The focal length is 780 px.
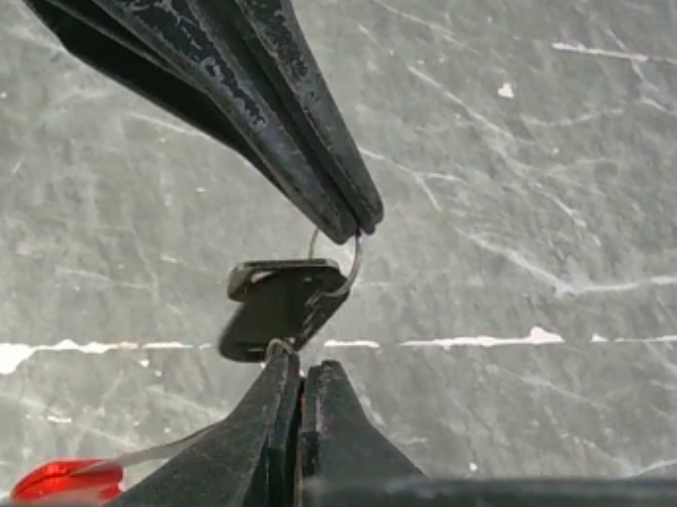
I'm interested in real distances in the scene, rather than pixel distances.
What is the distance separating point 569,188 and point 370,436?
17.14 inches

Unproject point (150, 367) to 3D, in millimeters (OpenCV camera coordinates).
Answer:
(-93, 57, 383)

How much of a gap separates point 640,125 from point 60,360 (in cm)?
41.4

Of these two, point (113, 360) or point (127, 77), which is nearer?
point (127, 77)

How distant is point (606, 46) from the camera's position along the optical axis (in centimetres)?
57.7

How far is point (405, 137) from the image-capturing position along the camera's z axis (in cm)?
49.0

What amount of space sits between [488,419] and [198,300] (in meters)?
0.168

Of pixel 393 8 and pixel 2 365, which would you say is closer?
pixel 2 365

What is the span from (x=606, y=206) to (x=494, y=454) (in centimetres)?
19.3

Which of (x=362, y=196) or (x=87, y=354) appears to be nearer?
(x=362, y=196)

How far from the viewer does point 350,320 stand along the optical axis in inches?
16.63

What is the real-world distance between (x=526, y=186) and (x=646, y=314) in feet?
0.356

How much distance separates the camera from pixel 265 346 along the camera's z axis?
0.190 meters

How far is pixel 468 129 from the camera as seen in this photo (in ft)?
1.661

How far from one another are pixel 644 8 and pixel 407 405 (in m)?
0.394

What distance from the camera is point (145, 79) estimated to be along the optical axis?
162 millimetres

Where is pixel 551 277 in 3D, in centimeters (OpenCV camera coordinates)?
(12.9, 1.5, 47.0)

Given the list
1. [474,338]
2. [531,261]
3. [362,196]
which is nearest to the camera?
[362,196]

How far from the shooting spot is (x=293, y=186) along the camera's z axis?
5.48 inches

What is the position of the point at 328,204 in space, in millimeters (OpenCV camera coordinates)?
(-2, -9, 143)

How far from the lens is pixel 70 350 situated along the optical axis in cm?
37.7

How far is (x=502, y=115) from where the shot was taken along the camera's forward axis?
520mm

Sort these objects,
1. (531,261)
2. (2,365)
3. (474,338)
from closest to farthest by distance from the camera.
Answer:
(2,365) < (474,338) < (531,261)
